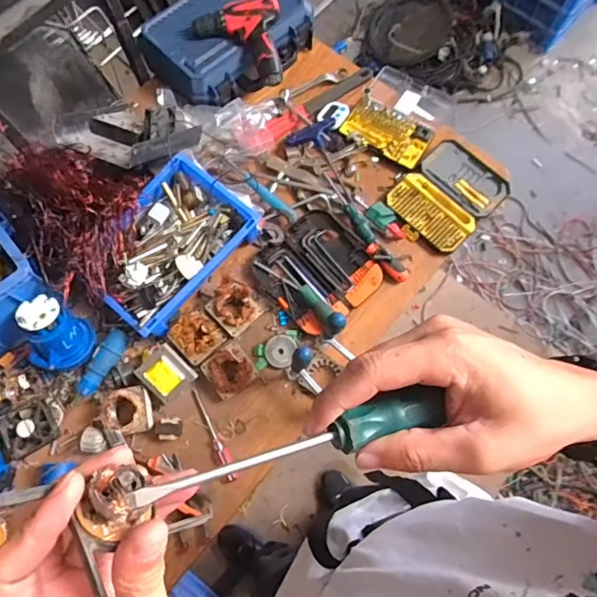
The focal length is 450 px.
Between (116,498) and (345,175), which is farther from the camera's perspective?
(345,175)

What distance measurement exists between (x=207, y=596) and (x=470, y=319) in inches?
50.35

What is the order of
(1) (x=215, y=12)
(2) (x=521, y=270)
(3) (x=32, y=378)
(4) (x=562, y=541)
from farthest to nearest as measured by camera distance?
(2) (x=521, y=270) > (1) (x=215, y=12) > (3) (x=32, y=378) > (4) (x=562, y=541)

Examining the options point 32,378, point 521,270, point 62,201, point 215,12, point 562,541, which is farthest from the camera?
point 521,270

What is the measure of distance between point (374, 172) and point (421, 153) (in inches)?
4.29

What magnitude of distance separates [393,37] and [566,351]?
163.3cm

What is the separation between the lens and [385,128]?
1.03m

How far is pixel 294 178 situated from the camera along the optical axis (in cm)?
98.9

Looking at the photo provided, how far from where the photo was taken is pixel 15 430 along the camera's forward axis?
0.81 meters

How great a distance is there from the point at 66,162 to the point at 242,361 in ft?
1.54

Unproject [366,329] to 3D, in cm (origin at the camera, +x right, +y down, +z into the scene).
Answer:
(13.4, 6.1, 89.9)

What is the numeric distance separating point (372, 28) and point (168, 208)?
5.716 feet

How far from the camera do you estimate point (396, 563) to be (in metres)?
0.43

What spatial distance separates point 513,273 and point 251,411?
4.555 ft

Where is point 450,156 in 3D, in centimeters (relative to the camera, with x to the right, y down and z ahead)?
(34.1, -31.8, 101.8)

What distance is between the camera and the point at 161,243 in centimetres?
86.5

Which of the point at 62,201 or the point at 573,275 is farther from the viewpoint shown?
the point at 573,275

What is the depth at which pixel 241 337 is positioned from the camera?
2.935 feet

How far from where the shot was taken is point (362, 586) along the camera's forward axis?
16.42 inches

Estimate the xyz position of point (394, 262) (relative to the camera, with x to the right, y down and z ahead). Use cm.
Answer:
(19.6, -7.3, 92.2)

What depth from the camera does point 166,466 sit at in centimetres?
81.6

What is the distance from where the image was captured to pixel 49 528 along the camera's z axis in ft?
0.57
